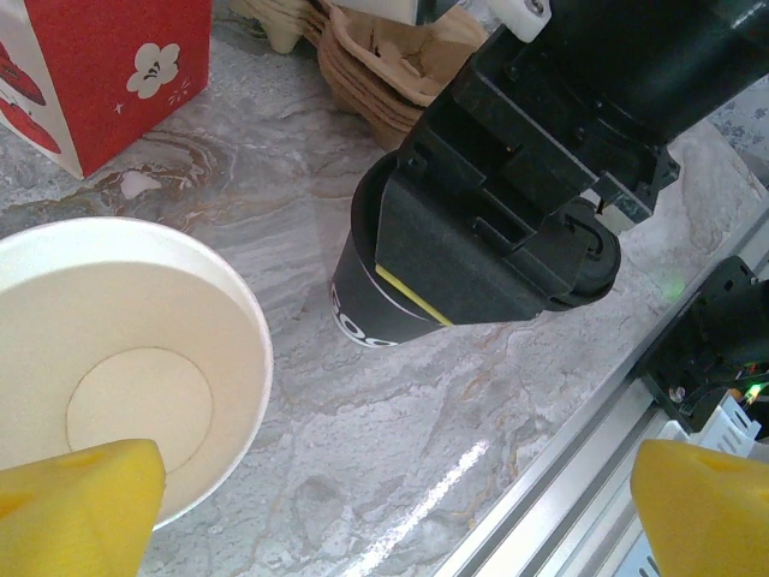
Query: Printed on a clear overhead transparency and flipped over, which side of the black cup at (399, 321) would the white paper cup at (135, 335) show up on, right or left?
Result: right
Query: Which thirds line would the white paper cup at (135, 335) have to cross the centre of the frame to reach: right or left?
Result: right
